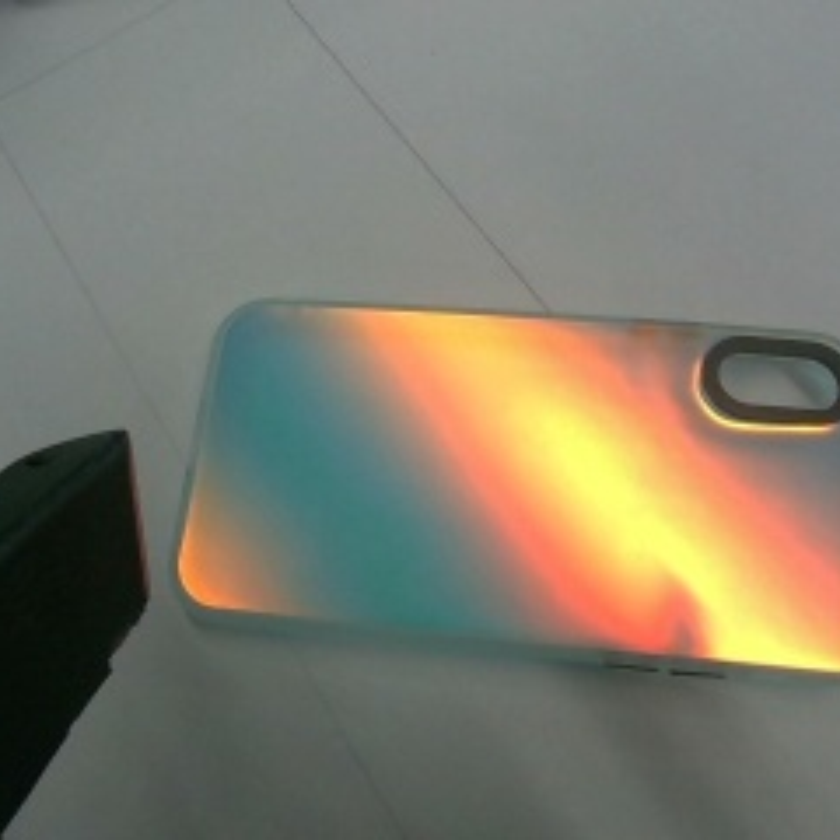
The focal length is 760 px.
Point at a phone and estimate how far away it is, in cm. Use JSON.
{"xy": [519, 481], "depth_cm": 16.1}
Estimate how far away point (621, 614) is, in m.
0.152
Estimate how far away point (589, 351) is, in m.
0.169
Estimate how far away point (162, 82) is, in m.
0.218
